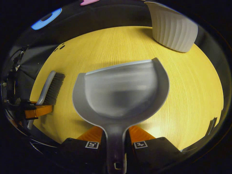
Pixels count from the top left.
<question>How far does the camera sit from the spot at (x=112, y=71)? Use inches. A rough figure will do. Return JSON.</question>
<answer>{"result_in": 8}</answer>
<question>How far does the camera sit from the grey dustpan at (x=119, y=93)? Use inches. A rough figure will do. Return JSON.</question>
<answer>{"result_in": 7}</answer>
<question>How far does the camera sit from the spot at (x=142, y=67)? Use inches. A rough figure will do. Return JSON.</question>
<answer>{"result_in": 7}</answer>
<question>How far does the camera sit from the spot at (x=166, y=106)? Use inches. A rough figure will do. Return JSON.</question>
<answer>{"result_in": 6}</answer>
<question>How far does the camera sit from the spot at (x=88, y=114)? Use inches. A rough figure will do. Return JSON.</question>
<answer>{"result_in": 6}</answer>
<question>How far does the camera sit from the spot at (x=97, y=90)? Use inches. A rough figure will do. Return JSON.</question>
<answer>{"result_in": 7}</answer>
